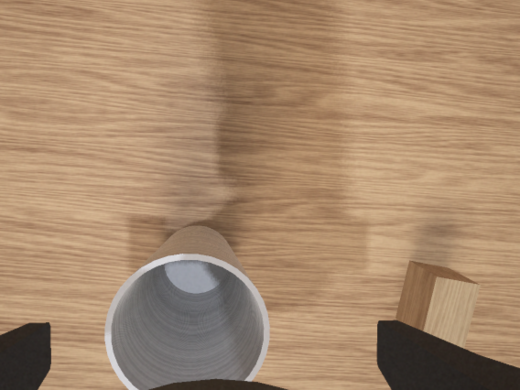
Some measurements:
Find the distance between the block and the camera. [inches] 10.3 in
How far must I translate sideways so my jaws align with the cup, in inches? 0.8 in to the left
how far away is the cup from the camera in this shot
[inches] 10.0 in
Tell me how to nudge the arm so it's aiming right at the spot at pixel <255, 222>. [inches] 1.2 in to the right, 0.3 in up
